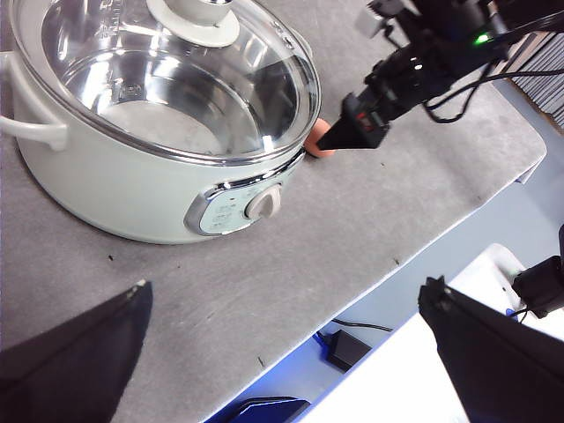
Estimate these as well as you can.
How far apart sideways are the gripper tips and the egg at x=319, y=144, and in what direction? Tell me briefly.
Best guess: 4 centimetres right.
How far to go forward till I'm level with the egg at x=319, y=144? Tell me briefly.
About 38 centimetres, forward only.
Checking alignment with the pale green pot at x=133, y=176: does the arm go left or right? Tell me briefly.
Should be left.
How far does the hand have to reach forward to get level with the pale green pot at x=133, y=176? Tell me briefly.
Approximately 15 centimetres.
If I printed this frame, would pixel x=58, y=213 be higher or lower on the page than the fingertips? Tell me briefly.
In the frame, pixel x=58, y=213 appears higher than the fingertips.
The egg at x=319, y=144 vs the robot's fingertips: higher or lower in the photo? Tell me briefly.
In the photo, the egg at x=319, y=144 appears higher than the robot's fingertips.
